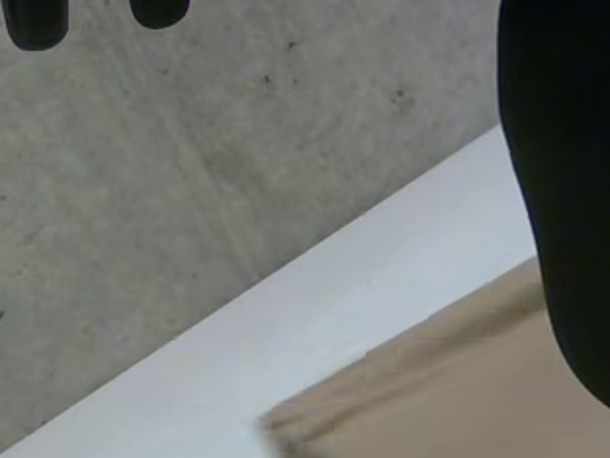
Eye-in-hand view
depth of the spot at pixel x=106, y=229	648 millimeters
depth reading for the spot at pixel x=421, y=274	502 millimeters
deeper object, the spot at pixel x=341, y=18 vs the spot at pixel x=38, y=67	the spot at pixel x=341, y=18
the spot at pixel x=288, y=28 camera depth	718 millimeters
